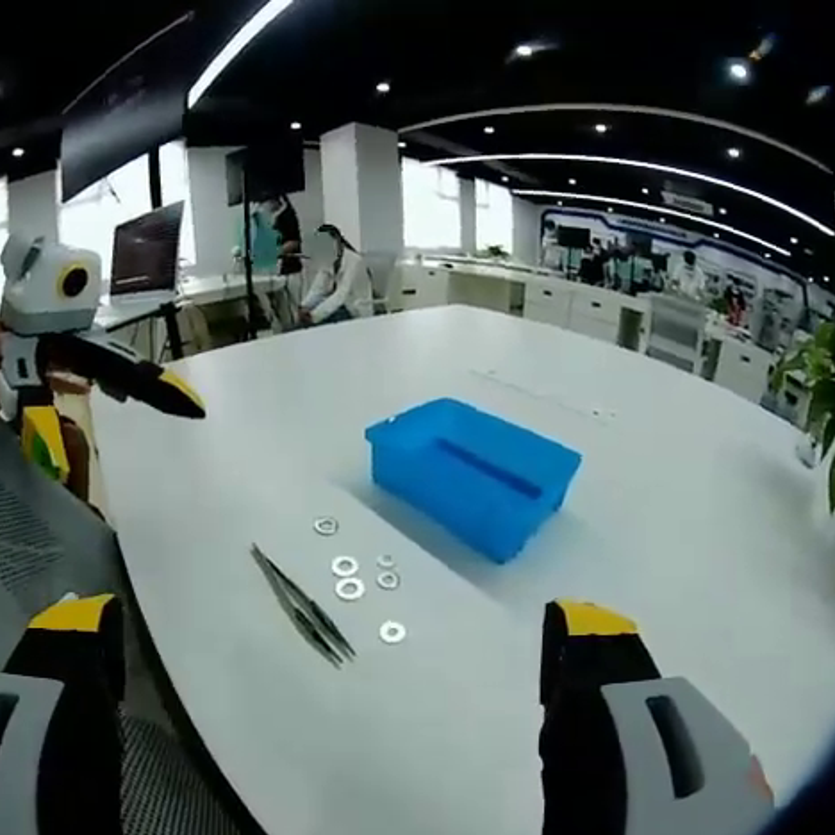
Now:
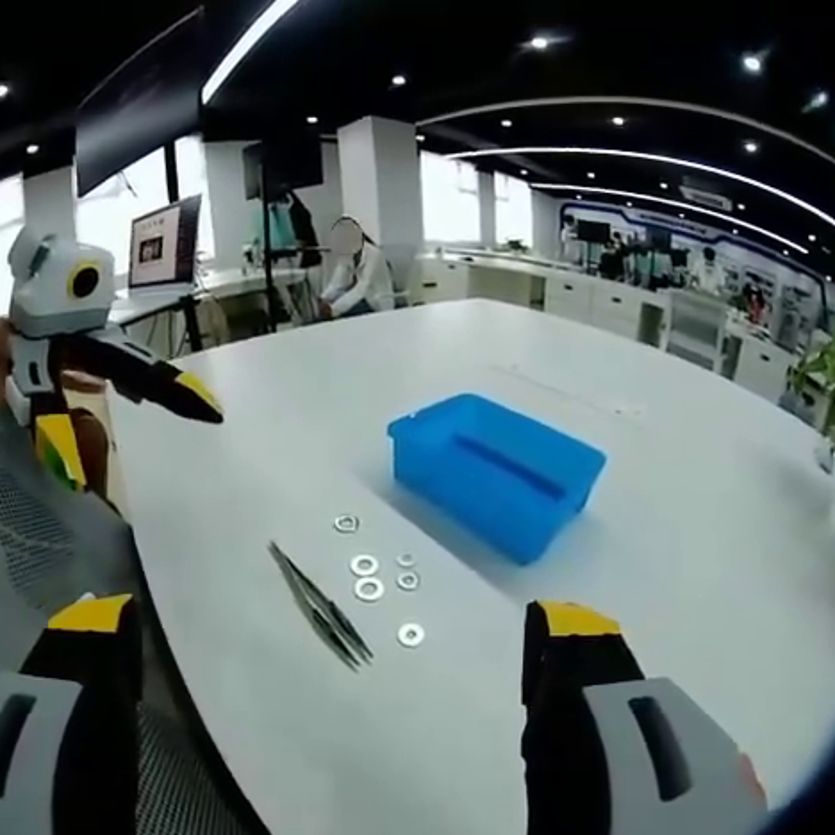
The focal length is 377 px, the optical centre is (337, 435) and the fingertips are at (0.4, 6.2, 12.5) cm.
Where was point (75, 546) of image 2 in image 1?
[61, 550]
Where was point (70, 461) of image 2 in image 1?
[55, 449]
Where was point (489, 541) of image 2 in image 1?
[467, 541]
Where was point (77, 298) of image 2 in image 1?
[67, 298]
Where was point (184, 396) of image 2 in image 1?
[168, 393]
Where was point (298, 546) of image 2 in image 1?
[279, 549]
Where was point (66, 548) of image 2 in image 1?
[53, 552]
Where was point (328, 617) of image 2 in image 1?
[310, 616]
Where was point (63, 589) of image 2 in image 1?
[49, 593]
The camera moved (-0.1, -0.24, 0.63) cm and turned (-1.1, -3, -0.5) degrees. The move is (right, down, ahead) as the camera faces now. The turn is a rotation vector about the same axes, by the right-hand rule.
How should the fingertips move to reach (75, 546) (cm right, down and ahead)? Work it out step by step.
Match in image 1: (61, 550)
Lens distortion: too large to triangulate
Depth by eye ≈ 23.2 cm
Right of the camera ≈ -20.3 cm
Down from the camera ≈ 8.6 cm
Offset = (right, down, depth) - fingertips = (-20.3, 8.6, 23.2) - (0.4, 6.2, 12.5) = (-20.7, 2.4, 10.7) cm
Between the fingers? no
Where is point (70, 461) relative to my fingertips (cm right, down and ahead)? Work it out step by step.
Match in image 1: (55, 449)
Lens distortion: too large to triangulate
Depth by eye ≈ 15.8 cm
Right of the camera ≈ -13.7 cm
Down from the camera ≈ 1.3 cm
Offset = (right, down, depth) - fingertips = (-13.7, 1.3, 15.8) - (0.4, 6.2, 12.5) = (-14.1, -4.9, 3.3) cm
Between the fingers? no
